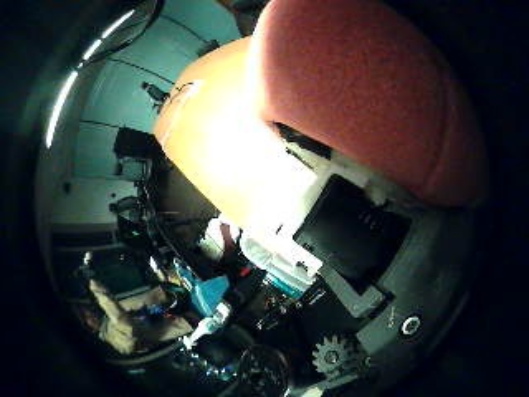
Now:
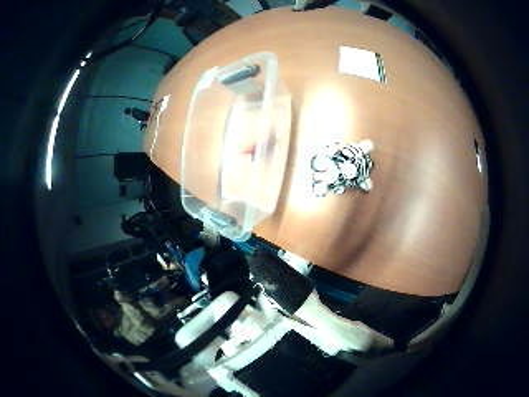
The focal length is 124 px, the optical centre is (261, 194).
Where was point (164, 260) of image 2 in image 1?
[160, 269]
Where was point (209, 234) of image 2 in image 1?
[210, 244]
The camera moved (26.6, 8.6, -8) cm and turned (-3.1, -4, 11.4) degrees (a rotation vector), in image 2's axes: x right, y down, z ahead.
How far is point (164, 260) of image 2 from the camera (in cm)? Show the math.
Match in image 1: (160, 269)
Lens distortion: too large to triangulate
Depth by eye ≈ 77.4 cm
